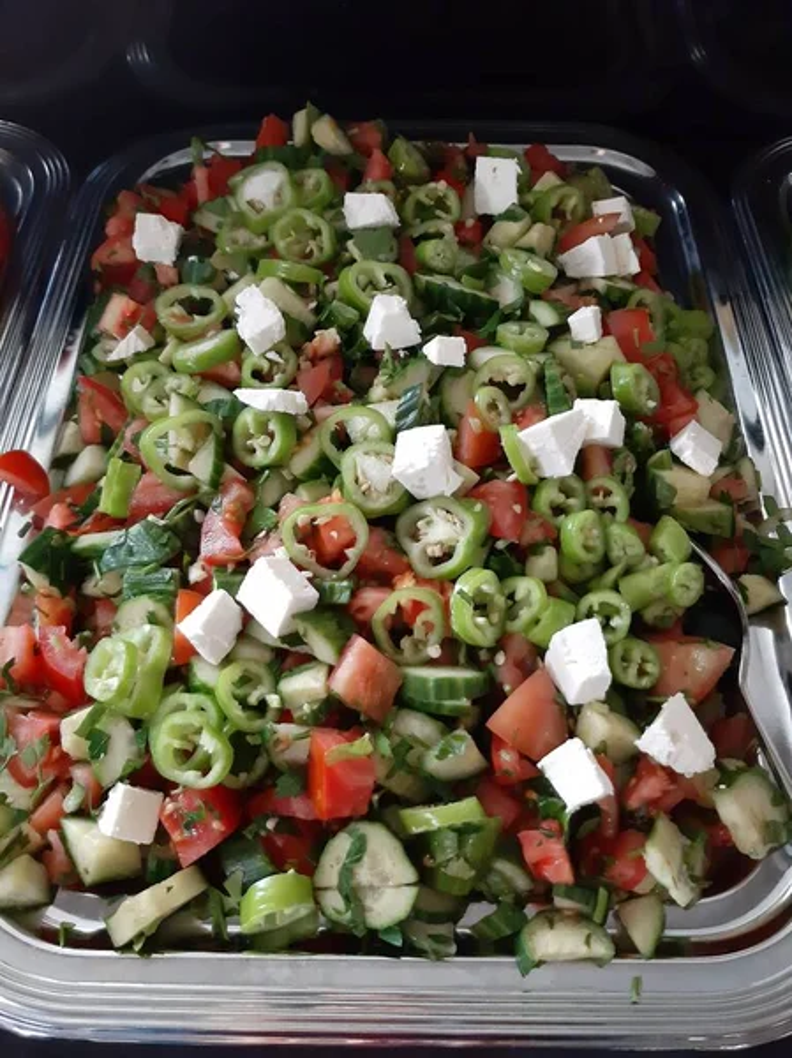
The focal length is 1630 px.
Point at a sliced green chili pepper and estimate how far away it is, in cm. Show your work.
Position in the image: (443, 536)
Edges: (403, 547), (487, 524)
Size in the image = √((487 − 403)² + (547 − 524)²) = 87 px
Physical size ≈ 2.3 cm
Distance = focal length × physical size ÷ size in the image = 1630 × 2.3 ÷ 87 = 43.1 cm
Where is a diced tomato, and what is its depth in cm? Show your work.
Position in the image: (366, 679)
Edges: (348, 642), (383, 718)
Size in the image = √((383 − 348)² + (718 − 642)²) = 84 px
Physical size ≈ 2.1 cm
Distance = focal length × physical size ÷ size in the image = 1630 × 2.1 ÷ 84 = 40.8 cm
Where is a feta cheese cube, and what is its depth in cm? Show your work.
Position in the image: (579, 662)
Edges: (577, 621), (582, 704)
Size in the image = √((582 − 577)² + (704 − 621)²) = 83 px
Physical size ≈ 2.1 cm
Distance = focal length × physical size ÷ size in the image = 1630 × 2.1 ÷ 83 = 41.2 cm
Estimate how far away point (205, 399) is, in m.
0.466
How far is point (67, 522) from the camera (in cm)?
45.4
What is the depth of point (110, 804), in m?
0.392
